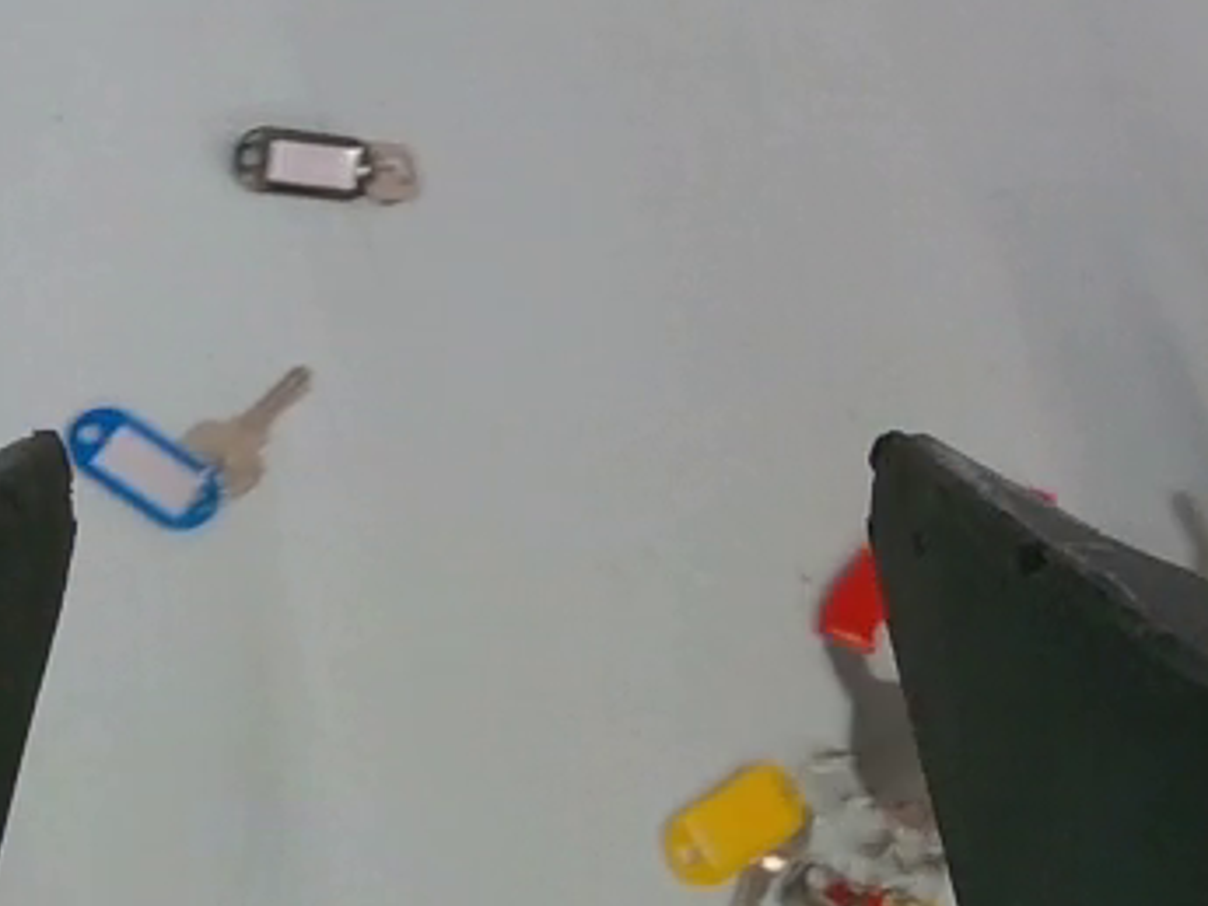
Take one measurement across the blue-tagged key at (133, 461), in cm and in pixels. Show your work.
Physical span ~ 4.9 cm
Edge pixels: (71, 423), (214, 511)
Apparent span = sqrt((214 - 71)**2 + (511 - 423)**2) = 168 px
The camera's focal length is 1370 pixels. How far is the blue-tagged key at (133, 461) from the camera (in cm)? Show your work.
Depth = focal length * physical span / apparent span = 1370 * 4.9 / 168 = 40.0 cm
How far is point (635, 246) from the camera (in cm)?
50.2
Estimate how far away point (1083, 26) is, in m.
0.659
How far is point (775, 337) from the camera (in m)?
0.503
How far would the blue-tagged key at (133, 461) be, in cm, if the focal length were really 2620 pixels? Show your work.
Depth = focal length * physical span / apparent span = 2620 * 4.9 / 168 = 76.4 cm
